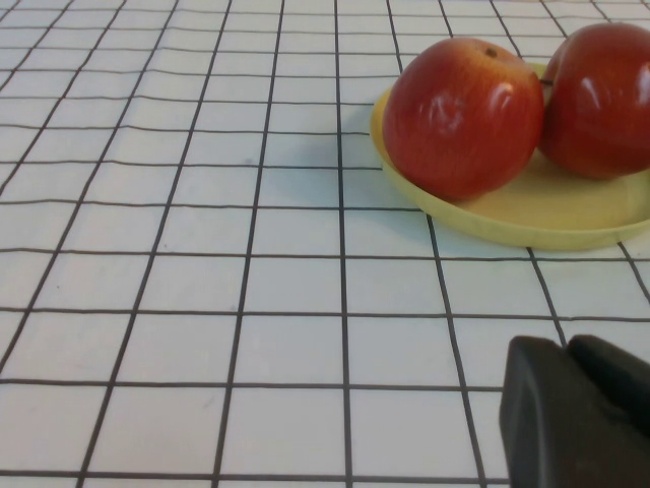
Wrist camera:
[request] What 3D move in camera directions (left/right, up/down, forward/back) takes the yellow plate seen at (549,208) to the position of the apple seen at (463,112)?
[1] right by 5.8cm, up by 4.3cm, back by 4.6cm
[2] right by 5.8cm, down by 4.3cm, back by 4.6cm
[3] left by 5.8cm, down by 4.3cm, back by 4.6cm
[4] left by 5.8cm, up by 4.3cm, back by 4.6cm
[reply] 4
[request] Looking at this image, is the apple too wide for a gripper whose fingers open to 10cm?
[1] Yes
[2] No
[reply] 2
